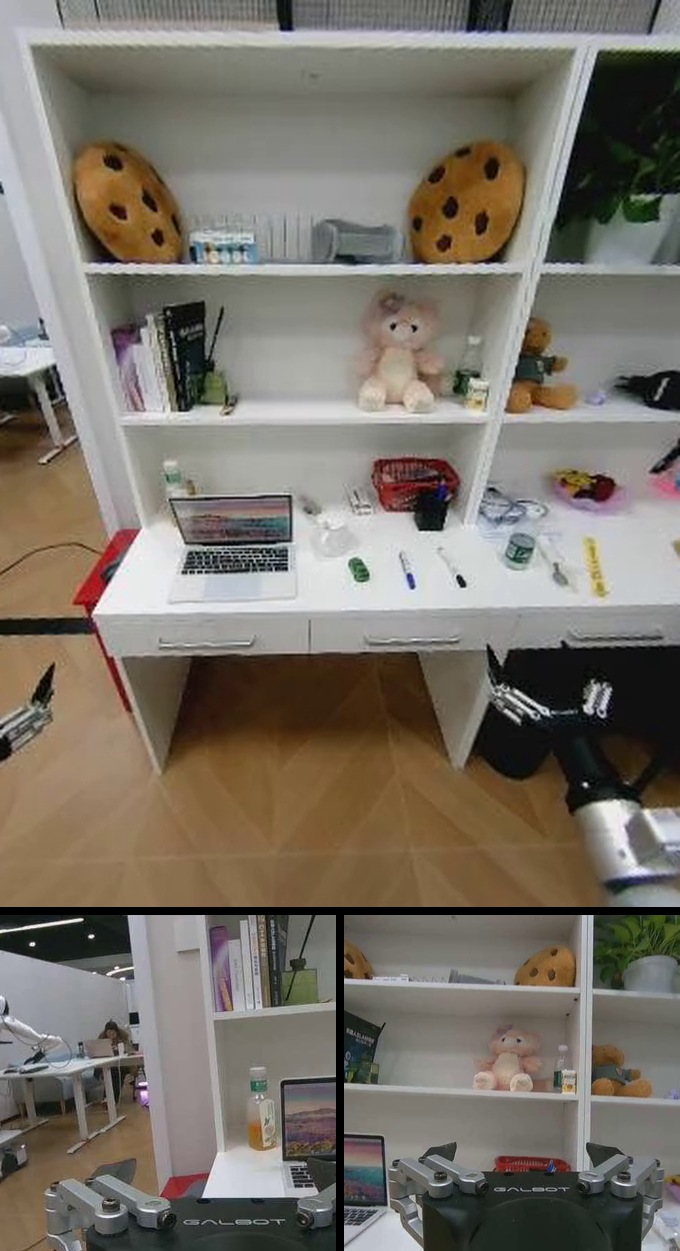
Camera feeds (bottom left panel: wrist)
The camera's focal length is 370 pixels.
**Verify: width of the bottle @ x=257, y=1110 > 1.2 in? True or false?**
True.

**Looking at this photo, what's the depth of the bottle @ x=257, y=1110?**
35.3 in.

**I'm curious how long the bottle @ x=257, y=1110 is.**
8.1 in.

